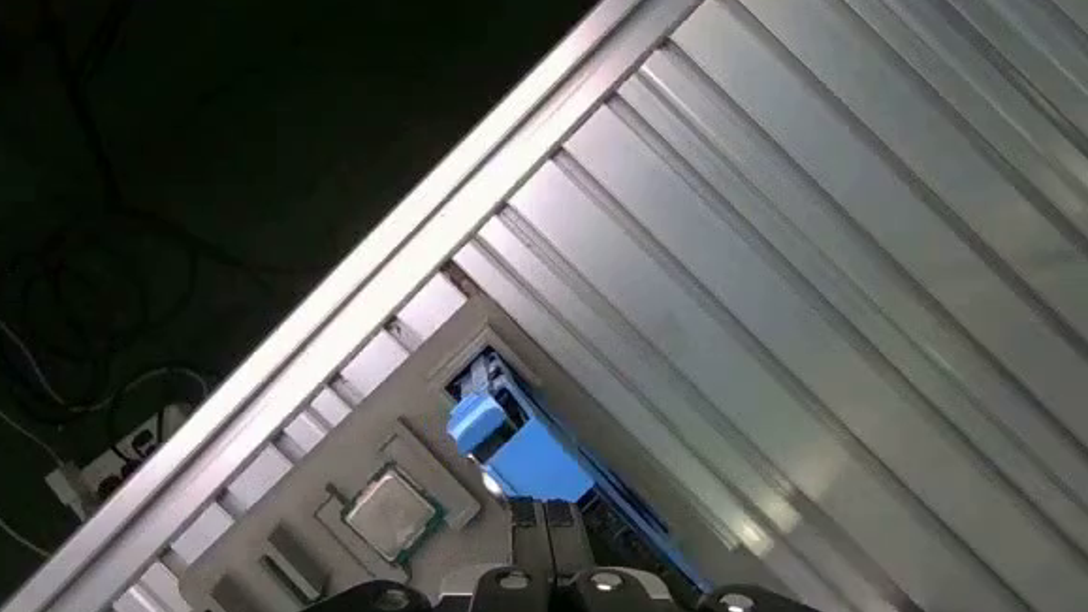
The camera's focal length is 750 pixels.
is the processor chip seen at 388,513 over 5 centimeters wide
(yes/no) no
